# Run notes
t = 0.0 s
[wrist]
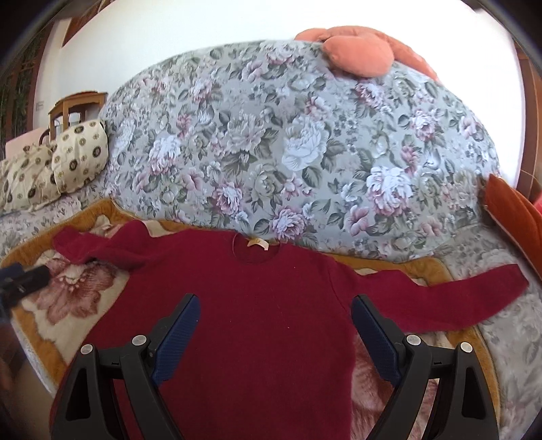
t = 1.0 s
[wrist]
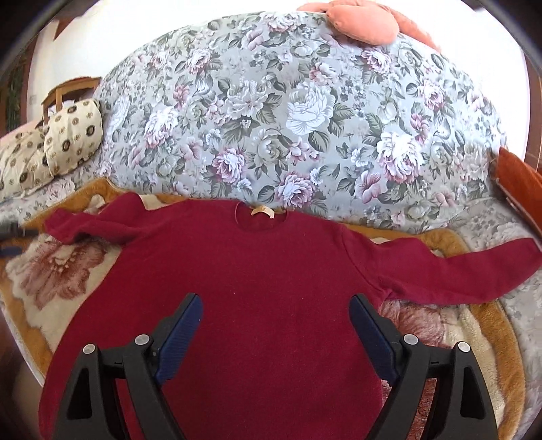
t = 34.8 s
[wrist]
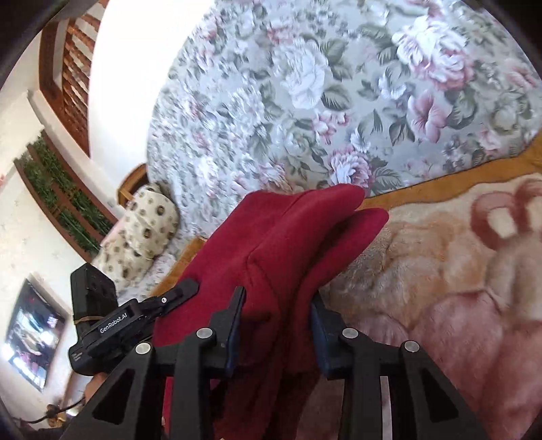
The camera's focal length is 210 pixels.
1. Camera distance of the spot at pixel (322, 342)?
0.078 metres
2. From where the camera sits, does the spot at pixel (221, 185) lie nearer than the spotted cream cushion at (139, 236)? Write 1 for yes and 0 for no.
1
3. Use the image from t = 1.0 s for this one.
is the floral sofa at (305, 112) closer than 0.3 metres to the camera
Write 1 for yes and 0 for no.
0
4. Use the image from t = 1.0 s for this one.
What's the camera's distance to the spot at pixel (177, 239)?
0.309 metres
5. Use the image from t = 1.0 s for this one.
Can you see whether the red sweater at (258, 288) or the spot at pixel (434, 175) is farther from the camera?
The spot at pixel (434, 175)
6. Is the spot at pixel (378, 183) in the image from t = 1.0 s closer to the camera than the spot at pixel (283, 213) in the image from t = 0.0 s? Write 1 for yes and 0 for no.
1
